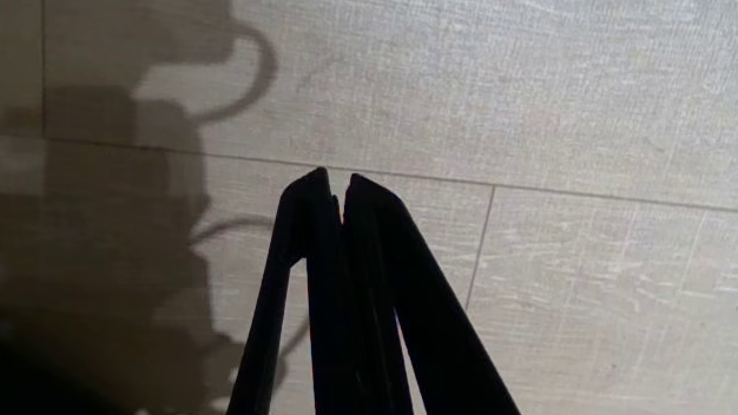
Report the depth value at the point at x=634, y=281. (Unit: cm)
54

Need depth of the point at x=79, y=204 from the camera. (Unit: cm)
48

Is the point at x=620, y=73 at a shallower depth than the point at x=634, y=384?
Yes.

